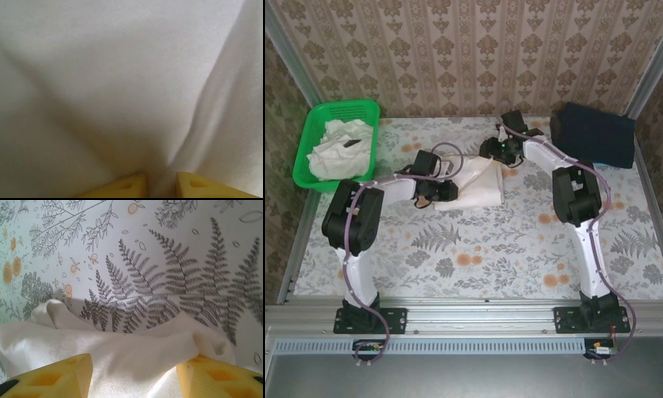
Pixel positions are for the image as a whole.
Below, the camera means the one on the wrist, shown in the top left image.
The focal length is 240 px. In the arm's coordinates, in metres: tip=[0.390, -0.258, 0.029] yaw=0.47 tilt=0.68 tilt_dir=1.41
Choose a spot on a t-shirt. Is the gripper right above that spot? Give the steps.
T-shirt: pixel (142, 61)
Going straight down, the gripper lands at: (161, 182)
Gap right in the image: about -0.007 m
Gap up in the image: about 0.048 m
Image right, in the arm's axes = (cos(yaw), sin(yaw)) = (cos(0.47), sin(0.47)) = (0.892, 0.453)
Image up, in the arm's axes = (-sin(yaw), cos(yaw)) = (-0.453, 0.892)
Move = gap right * image right + gap up * image up = -0.007 * (0.892, 0.453) + 0.048 * (-0.453, 0.892) = (-0.028, 0.040) m
Target = tip + move = (0.390, -0.258) + (-0.028, 0.040) = (0.362, -0.218) m
Length of the move = sqrt((-0.028)^2 + 0.040^2) = 0.049 m
Lined up (within 0.02 m)? 0.049 >= 0.02, so no
